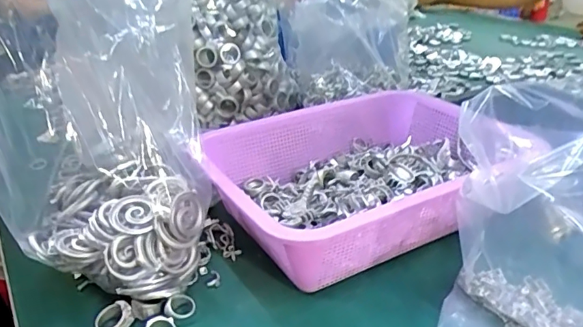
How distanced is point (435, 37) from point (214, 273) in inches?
34.27

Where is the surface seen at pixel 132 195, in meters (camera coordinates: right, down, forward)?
(-0.130, 0.026, 0.411)

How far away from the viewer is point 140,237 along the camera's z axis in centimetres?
39.0

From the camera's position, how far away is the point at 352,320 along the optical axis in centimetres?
38.6

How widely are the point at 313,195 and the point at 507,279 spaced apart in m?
0.183

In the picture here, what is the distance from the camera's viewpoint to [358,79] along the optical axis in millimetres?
657

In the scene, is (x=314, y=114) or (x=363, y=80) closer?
(x=314, y=114)

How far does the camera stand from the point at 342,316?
39.1 cm

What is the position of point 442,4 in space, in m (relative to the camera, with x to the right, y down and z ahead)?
(0.434, -0.456, 1.444)

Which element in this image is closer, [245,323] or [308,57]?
[245,323]

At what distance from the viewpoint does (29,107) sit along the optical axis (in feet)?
1.144

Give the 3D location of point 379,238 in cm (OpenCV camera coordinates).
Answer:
(7.4, 6.4, 42.4)

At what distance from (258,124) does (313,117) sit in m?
0.072

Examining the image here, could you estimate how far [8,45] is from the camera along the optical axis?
12.67 inches

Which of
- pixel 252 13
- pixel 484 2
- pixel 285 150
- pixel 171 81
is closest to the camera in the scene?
pixel 171 81

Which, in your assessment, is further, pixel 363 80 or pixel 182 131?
pixel 363 80

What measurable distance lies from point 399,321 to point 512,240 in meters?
0.120

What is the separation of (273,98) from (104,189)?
10.67 inches

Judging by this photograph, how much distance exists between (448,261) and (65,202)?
0.343m

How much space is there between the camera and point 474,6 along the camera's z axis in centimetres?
145.4

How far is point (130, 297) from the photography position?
388mm

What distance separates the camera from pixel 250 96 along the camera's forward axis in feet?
2.082

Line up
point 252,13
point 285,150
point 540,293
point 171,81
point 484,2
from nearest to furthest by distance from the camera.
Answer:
point 540,293
point 171,81
point 285,150
point 252,13
point 484,2
